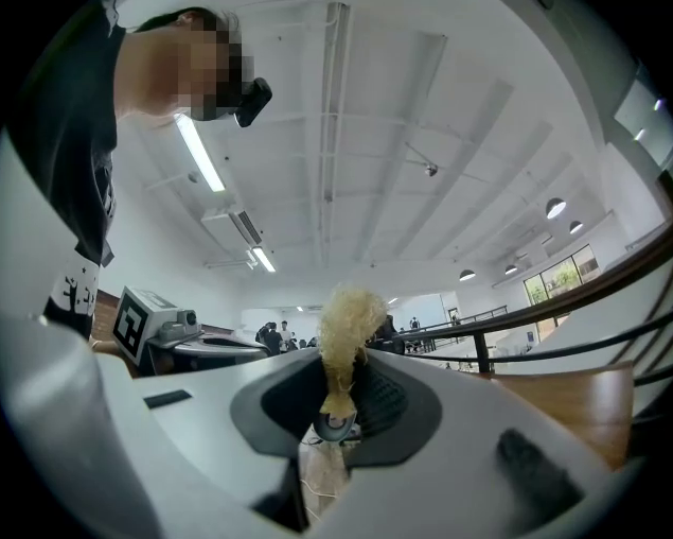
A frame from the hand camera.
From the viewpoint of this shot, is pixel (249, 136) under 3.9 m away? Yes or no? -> yes
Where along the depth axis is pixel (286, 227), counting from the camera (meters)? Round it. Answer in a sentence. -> From the lens, pixel (286, 227) is about 3.6 m away.
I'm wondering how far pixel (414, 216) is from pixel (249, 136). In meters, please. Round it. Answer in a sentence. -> From pixel (249, 136) to pixel (414, 216) it is 4.1 m.
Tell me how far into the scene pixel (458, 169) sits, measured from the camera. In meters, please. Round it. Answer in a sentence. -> Pixel (458, 169) lies at roughly 2.5 m from the camera.
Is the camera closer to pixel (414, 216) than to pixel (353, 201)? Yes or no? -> no
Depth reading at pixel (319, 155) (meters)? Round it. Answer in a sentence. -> The photo places pixel (319, 155) at a depth of 2.1 m.
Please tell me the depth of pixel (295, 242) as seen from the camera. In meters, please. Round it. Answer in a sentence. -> From the viewpoint of this photo, pixel (295, 242) is 4.2 m away.
